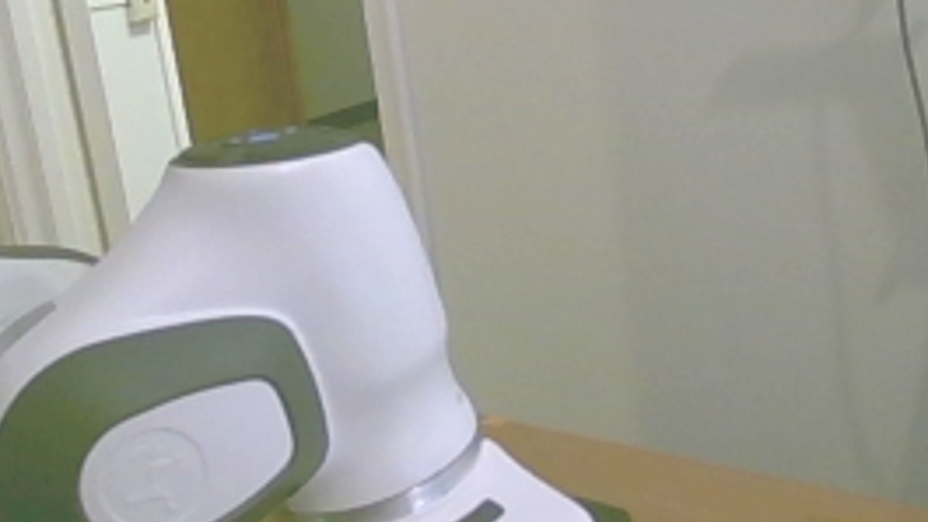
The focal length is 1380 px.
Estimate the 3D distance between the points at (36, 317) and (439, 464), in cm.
15.2
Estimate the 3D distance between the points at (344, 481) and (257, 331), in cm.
7.3
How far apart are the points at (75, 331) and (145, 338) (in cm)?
2.4
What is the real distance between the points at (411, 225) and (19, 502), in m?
0.16
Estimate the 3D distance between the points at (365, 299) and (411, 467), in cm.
6.5
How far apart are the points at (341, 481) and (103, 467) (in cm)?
9.5
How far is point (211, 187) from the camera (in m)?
0.46
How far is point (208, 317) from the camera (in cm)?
44.9
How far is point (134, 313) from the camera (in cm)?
44.6
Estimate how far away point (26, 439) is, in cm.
42.4
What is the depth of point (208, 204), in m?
0.46
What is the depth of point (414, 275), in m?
0.49
